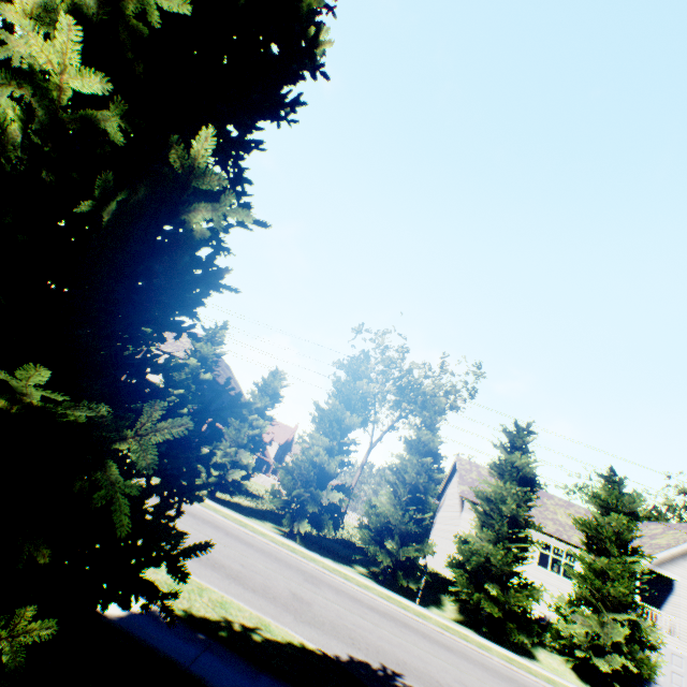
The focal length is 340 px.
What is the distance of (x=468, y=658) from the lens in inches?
468

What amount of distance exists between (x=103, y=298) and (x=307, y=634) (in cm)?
814

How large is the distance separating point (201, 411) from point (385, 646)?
9942 millimetres

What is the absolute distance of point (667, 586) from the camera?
2291 centimetres

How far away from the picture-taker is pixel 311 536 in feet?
75.7

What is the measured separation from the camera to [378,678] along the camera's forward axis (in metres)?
6.93

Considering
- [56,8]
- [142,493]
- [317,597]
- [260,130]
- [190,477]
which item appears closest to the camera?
[56,8]

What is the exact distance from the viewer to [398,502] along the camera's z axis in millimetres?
19891

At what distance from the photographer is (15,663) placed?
5.60 feet

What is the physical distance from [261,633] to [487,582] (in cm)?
1779

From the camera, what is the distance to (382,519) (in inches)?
753

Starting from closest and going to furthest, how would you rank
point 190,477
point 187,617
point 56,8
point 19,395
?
point 19,395, point 56,8, point 190,477, point 187,617

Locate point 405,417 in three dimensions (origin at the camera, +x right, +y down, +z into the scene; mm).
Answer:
(7665, 9131, 42656)

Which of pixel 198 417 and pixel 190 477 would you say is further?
pixel 190 477

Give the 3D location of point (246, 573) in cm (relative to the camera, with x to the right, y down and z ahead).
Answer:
(-276, 653, 974)

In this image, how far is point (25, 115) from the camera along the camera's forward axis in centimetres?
199

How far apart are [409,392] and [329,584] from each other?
1048 inches

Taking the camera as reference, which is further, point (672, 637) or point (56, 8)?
point (672, 637)

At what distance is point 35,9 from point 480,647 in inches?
790

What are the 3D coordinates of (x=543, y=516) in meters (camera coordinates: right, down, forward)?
(17.30, 14.98, 29.69)

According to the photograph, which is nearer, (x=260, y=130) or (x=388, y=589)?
(x=260, y=130)

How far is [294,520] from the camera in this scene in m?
19.9

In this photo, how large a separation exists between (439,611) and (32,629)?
22.6 m
